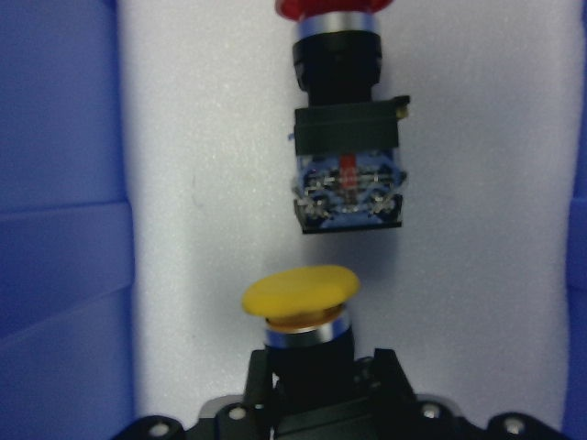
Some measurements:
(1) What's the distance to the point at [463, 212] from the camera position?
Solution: 0.165 m
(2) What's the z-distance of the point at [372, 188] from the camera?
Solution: 0.134 m
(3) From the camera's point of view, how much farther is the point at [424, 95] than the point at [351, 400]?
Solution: 0.043 m
